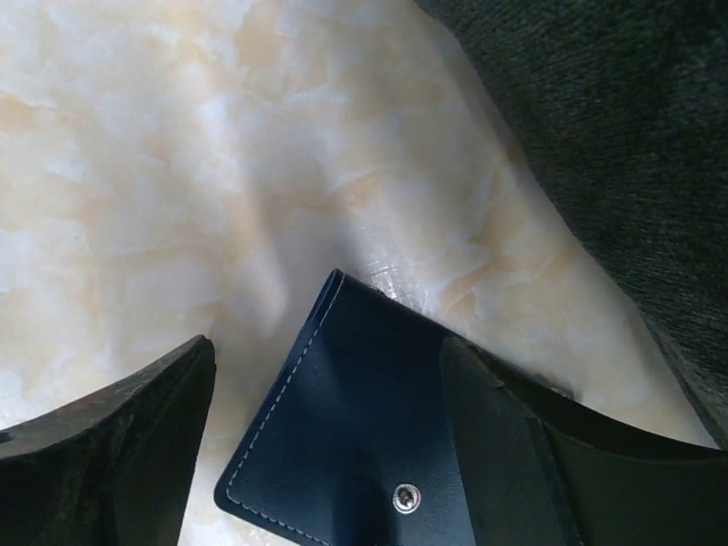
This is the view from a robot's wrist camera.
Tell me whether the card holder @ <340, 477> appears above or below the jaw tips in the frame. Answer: below
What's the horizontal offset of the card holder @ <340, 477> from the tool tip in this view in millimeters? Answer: 3 right
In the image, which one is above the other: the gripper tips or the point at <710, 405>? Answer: the gripper tips
